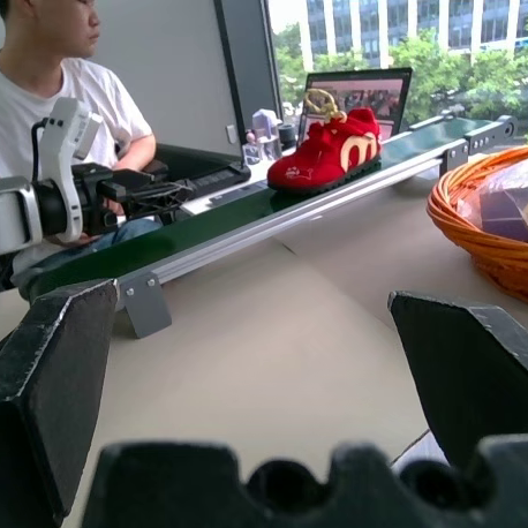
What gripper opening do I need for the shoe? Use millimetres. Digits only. 81
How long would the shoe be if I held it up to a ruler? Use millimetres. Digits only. 164
